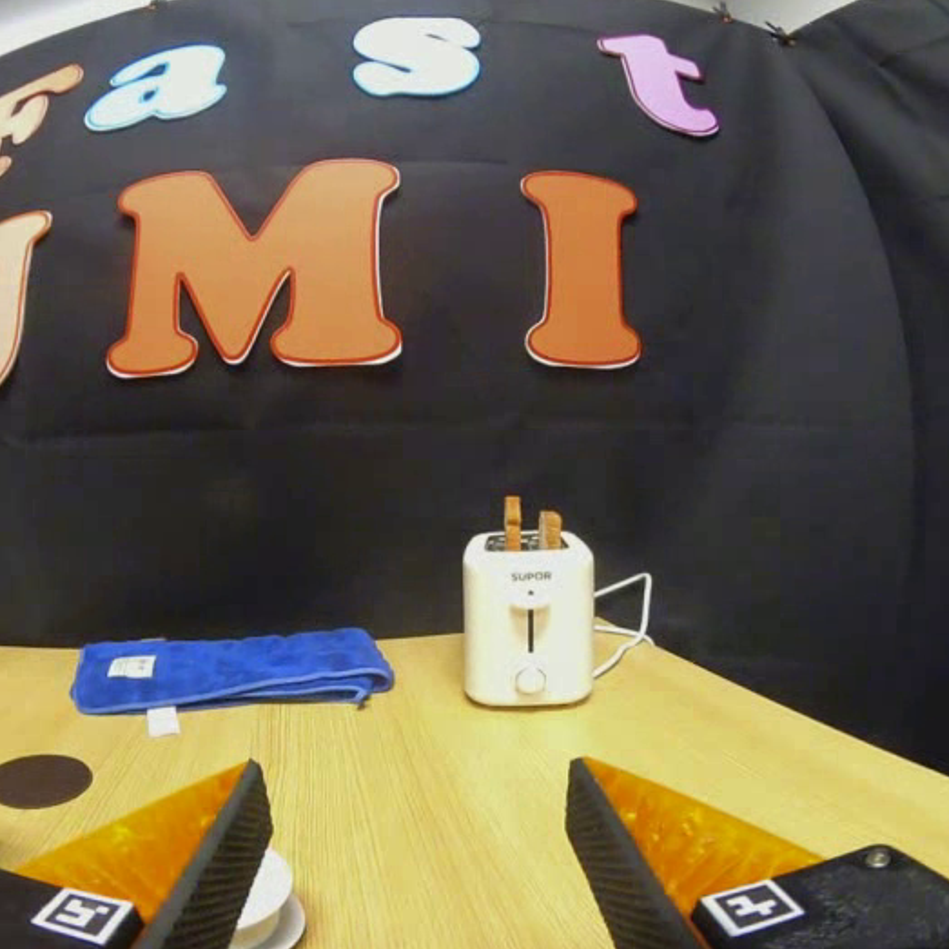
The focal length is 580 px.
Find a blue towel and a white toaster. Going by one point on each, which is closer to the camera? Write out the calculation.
Blue towel: pixel (278, 668), depth ~ 56.9 cm
White toaster: pixel (527, 587), depth ~ 49.9 cm
Comparison: 49.9 < 56.9
Closer to the camera: white toaster
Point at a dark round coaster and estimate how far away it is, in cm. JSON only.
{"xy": [35, 781], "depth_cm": 33.3}
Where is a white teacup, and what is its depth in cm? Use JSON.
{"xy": [269, 890], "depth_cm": 19.0}
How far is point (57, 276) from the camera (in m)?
0.581
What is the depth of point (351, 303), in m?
0.662
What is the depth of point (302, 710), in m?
0.518
